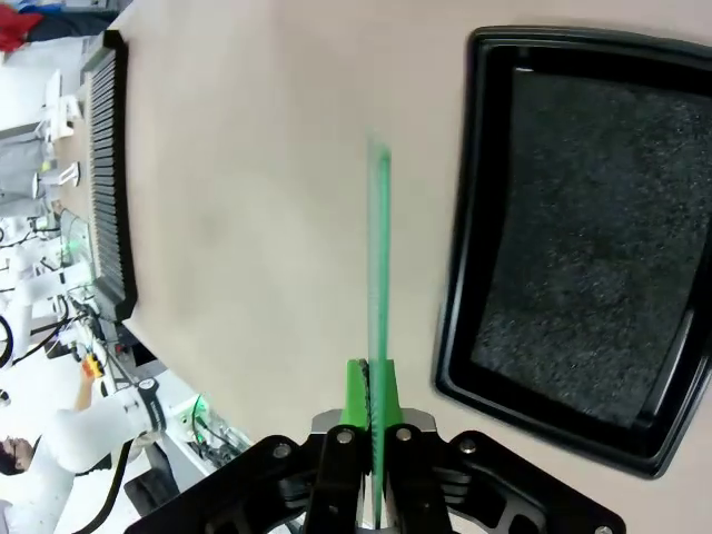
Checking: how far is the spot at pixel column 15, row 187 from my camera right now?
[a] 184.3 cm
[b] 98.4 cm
[a]
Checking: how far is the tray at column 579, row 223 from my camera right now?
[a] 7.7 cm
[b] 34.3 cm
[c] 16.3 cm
[c]
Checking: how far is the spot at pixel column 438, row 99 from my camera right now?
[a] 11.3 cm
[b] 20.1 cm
[b]
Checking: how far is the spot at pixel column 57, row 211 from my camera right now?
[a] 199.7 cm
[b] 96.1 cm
[a]
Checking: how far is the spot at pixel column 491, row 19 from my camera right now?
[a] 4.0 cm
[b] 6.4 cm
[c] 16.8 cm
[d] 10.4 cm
[c]
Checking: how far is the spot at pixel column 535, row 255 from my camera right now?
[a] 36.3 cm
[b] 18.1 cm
[b]
